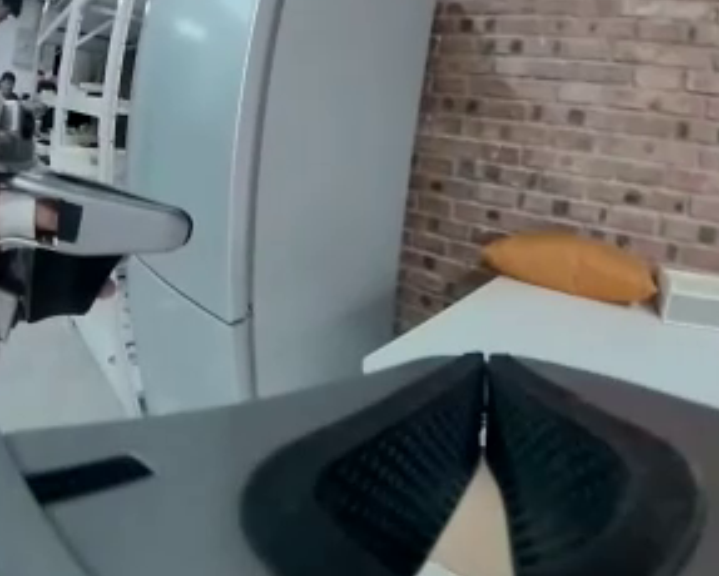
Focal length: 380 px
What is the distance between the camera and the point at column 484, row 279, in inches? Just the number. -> 41.3
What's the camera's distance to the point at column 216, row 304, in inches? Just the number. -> 29.3
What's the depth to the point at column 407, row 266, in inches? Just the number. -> 47.6
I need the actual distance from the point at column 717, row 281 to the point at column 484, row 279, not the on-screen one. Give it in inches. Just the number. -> 23.9
